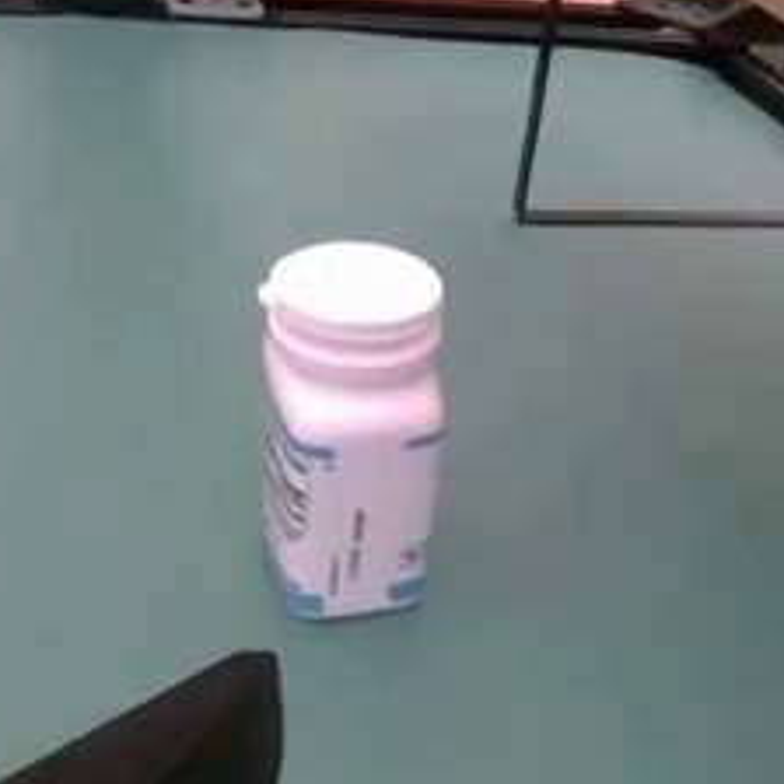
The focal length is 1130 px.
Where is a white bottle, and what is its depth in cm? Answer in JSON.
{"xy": [351, 295], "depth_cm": 25.0}
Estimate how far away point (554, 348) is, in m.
0.41
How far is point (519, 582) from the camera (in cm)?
30.8
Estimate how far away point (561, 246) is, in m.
0.47
